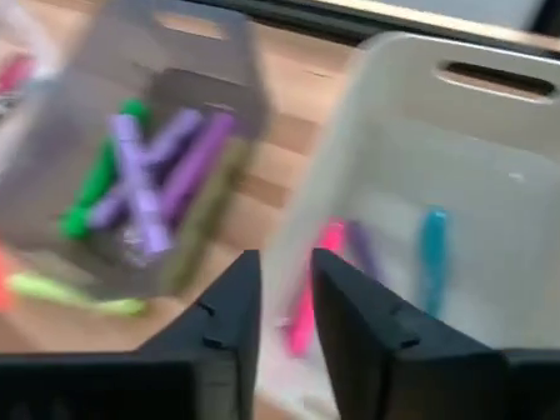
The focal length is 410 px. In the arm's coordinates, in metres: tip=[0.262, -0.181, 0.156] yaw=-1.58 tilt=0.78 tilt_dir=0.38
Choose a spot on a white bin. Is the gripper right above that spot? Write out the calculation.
White bin: pixel (544, 169)
Spot straight below the gripper: (360, 310)
Offset right in the picture ~ 0.115 m
Offset up in the picture ~ 0.079 m
Picture right, in the arm's axes = (cos(yaw), sin(yaw)) = (cos(-1.58), sin(-1.58)) = (-0.009, -1.000)
Picture up, in the arm's axes = (-sin(yaw), cos(yaw)) = (1.000, -0.009)
Move = offset right * picture right + offset up * picture up = 0.115 * (-0.009, -1.000) + 0.079 * (1.000, -0.009) = (0.078, -0.116) m
Target = tip + move = (0.262, -0.181) + (0.078, -0.116) = (0.340, -0.297) m
Distance to move = sqrt(0.078**2 + (-0.116)**2) = 0.140 m
Lined up (within 0.02 m)? 0.140 >= 0.02, so no
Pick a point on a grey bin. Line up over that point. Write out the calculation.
Grey bin: pixel (181, 56)
Spot straight below the gripper: (360, 310)
Offset right in the picture ~ -0.125 m
Offset up in the picture ~ 0.204 m
Picture right, in the arm's axes = (cos(yaw), sin(yaw)) = (cos(-1.58), sin(-1.58)) = (-0.009, -1.000)
Picture up, in the arm's axes = (-sin(yaw), cos(yaw)) = (1.000, -0.009)
Move = offset right * picture right + offset up * picture up = -0.125 * (-0.009, -1.000) + 0.204 * (1.000, -0.009) = (0.205, 0.123) m
Target = tip + move = (0.262, -0.181) + (0.205, 0.123) = (0.467, -0.058) m
Distance to move = sqrt(0.205**2 + 0.123**2) = 0.239 m
Already lined up (within 0.02 m)? 0.239 >= 0.02, so no
